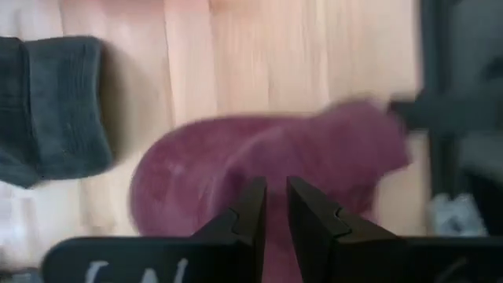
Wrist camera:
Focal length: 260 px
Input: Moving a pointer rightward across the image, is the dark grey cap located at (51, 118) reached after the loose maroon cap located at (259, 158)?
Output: no
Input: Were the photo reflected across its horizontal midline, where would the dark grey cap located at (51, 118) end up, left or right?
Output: left
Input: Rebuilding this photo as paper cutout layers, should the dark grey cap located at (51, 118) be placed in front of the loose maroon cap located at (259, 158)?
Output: no
